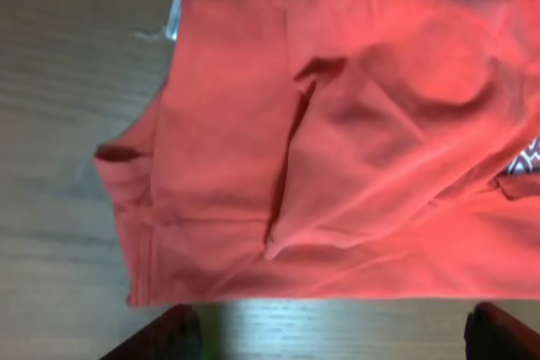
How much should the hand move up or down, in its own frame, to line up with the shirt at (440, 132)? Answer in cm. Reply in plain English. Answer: Move the gripper 2.7 centimeters down.
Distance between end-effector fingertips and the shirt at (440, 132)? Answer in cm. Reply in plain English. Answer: The shirt is 20.4 centimeters away.
